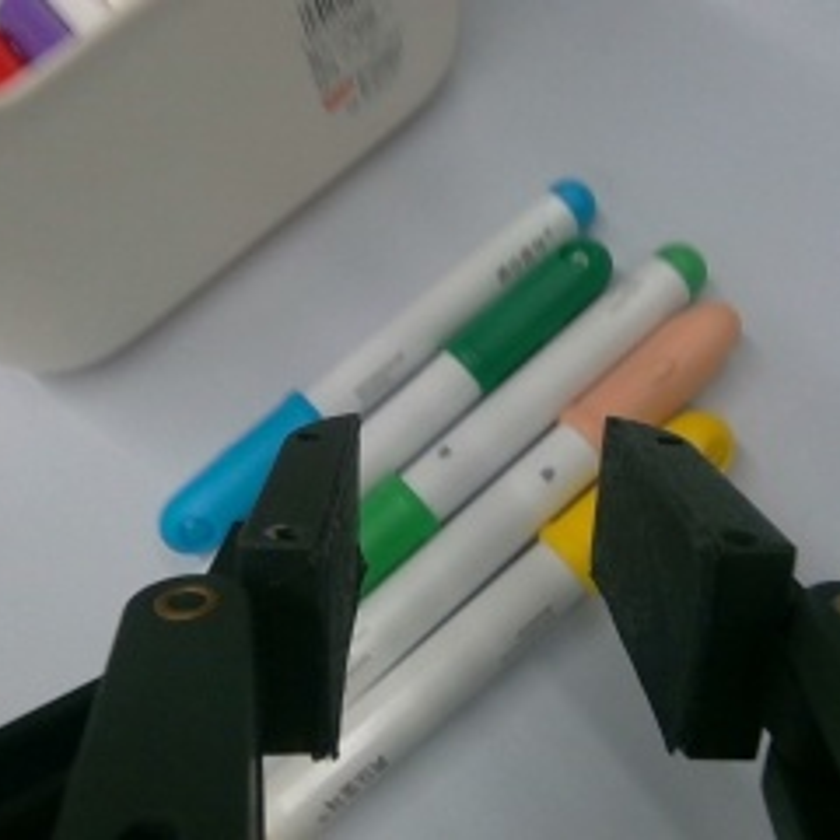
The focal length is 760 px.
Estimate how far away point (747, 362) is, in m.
0.18
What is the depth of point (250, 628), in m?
0.07
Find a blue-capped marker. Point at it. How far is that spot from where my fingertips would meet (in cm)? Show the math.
Where the fingertips would meet: at (466, 465), depth ≈ 11.2 cm
Blue-capped marker: at (211, 502), depth ≈ 17.8 cm
Forward = object depth − fingertip depth = 17.8 − 11.2 = 6.6 cm
Right of the fingertips ≈ -5.4 cm
Down from the fingertips ≈ 1.3 cm
Distance = √(forward² + right² + down²) = √(6.6² + (-5.4)² + 1.3²) = 8.6 cm
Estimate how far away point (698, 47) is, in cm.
21.9
